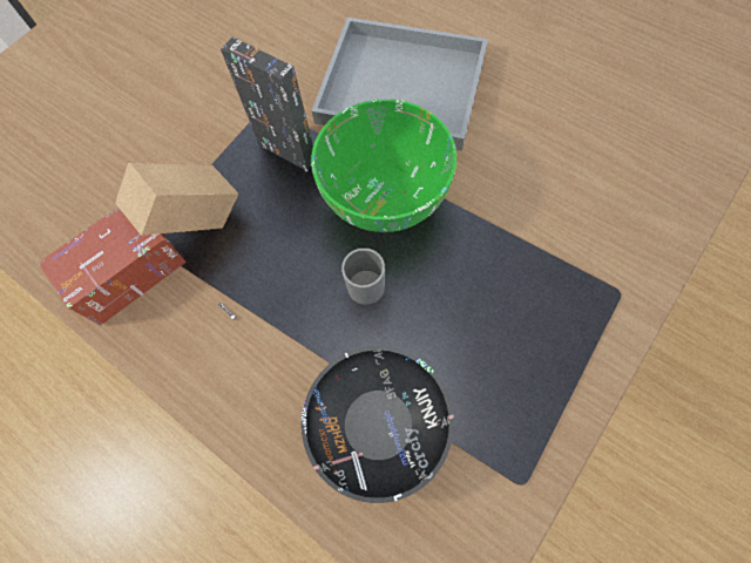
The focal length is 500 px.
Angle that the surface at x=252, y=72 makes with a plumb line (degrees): 1
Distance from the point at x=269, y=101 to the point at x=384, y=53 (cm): 22.2
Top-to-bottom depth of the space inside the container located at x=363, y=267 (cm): 4.7
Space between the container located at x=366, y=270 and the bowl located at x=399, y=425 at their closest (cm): 5.4
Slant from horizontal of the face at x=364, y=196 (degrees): 0
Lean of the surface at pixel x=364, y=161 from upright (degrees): 45
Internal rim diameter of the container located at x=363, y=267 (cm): 3.7
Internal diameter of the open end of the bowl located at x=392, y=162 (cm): 13.8
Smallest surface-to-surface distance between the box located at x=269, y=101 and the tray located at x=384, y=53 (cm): 4.4
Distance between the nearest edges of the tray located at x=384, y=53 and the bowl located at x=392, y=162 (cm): 2.1
